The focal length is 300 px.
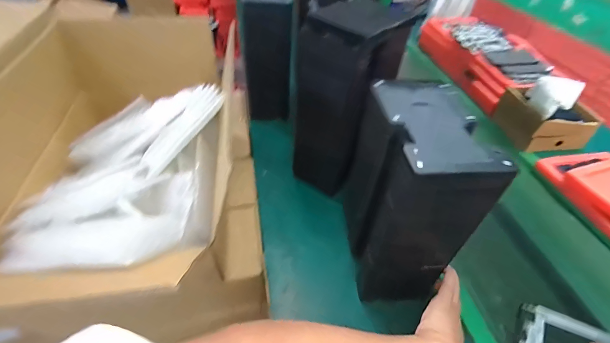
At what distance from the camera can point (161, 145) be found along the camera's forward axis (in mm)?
528

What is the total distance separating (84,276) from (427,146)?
420 mm

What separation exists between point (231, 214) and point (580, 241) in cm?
73.1

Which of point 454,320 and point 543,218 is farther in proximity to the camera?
point 543,218

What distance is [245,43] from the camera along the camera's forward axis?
780 millimetres

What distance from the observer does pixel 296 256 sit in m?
0.579

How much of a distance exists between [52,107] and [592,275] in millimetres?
1077

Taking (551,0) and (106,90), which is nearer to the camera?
(551,0)

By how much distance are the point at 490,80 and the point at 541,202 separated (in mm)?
433

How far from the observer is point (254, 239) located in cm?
63.3

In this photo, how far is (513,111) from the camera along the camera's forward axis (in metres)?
0.843

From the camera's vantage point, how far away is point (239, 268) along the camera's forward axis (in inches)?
22.91

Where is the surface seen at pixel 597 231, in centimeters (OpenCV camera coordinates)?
(60.9, 12.6, 63.2)

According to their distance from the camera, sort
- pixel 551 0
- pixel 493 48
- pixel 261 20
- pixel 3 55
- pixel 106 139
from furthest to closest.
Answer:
pixel 493 48
pixel 261 20
pixel 106 139
pixel 3 55
pixel 551 0

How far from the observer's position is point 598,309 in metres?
0.544

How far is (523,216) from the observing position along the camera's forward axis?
702mm

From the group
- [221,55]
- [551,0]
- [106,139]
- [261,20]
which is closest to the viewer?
[551,0]

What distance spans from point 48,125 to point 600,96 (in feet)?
7.908

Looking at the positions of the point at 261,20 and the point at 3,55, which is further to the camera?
the point at 261,20

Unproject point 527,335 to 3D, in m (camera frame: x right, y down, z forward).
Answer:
(0.320, 0.236, 0.437)

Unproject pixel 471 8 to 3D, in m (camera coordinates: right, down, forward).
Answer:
(0.720, -0.705, 1.309)

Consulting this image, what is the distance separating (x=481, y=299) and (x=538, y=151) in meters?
0.531

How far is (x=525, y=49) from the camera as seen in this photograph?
1.024 metres
